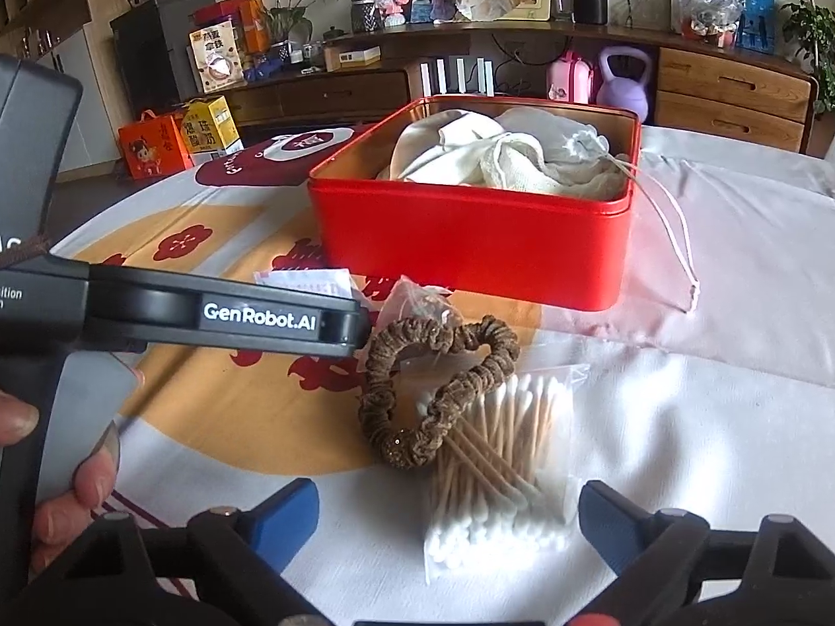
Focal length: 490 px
Does the brown scrunchie measure more than 3.4 centimeters in width?
A: No B: Yes

B

Taking the brown scrunchie as the reference point, is the red tin box at (555, 250) to the right or to the left in the picture?
A: right B: left

A

Looking at the picture, is the red tin box at (555, 250) down or up from the brown scrunchie? Just say which.
A: down B: up

B

